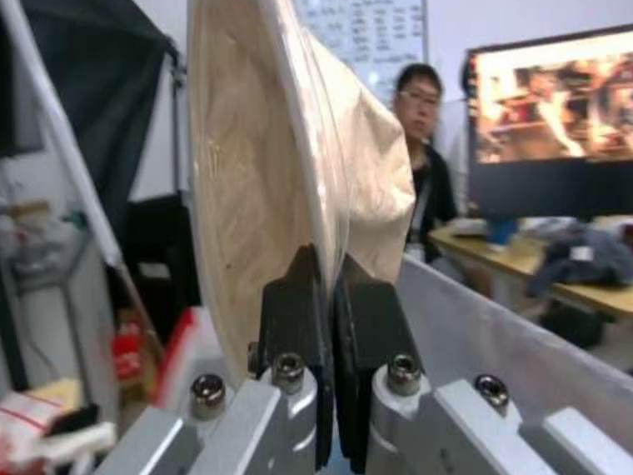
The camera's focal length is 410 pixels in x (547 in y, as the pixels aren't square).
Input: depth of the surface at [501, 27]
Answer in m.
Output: 2.87
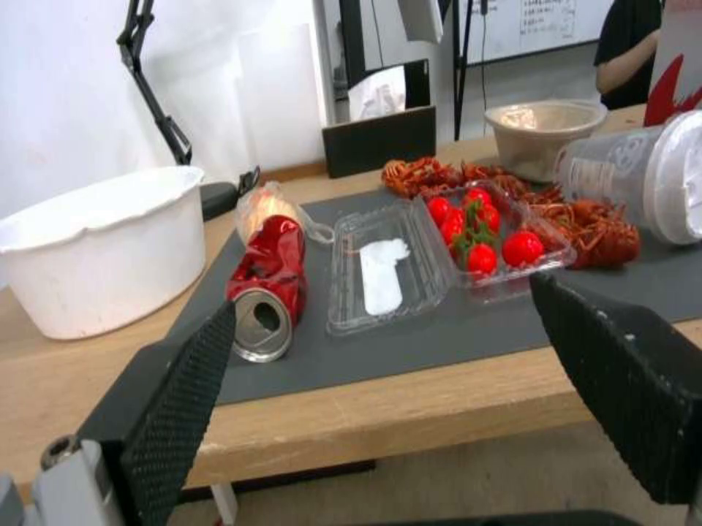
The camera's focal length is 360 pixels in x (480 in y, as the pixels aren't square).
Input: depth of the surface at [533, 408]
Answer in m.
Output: 0.22
